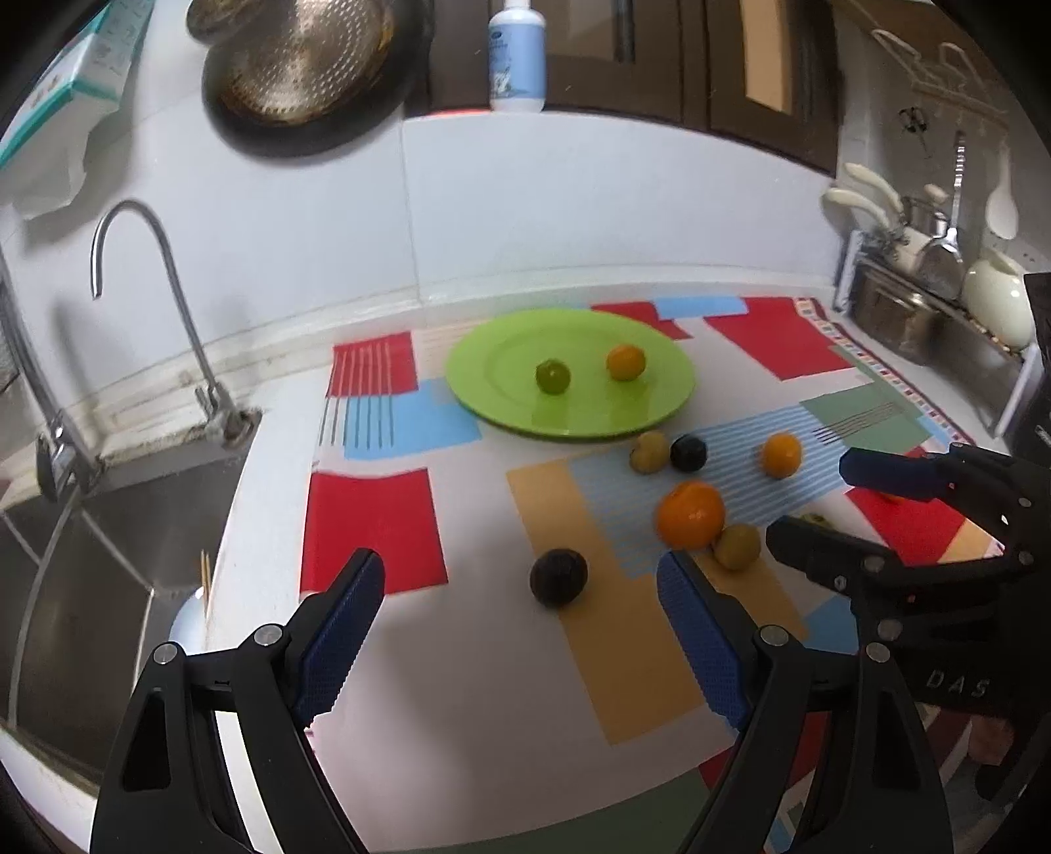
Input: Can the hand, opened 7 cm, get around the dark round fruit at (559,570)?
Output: yes
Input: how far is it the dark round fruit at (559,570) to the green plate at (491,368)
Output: approx. 21.8 cm
